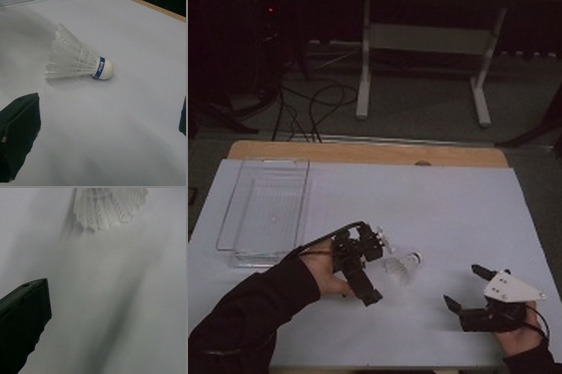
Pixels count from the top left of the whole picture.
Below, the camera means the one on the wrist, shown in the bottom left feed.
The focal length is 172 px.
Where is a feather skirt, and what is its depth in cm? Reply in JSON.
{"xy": [109, 202], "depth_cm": 17.8}
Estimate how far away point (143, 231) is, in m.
0.180
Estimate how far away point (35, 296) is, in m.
0.077
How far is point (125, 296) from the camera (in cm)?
17.8
